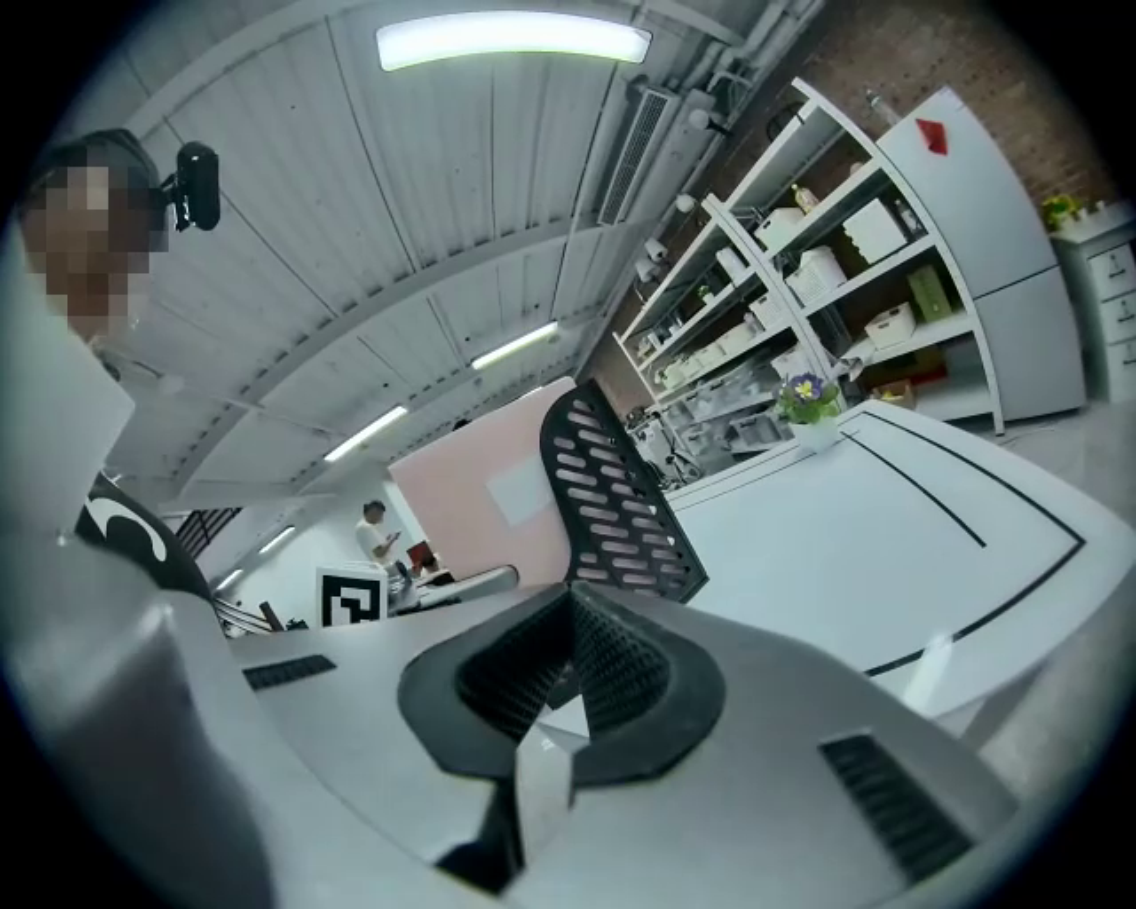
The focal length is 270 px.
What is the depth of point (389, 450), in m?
4.423
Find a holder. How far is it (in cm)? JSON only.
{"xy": [615, 501], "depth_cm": 30.5}
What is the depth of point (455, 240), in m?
1.744
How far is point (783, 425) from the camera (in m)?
1.762
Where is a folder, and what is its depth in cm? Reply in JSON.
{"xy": [483, 501], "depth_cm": 27.4}
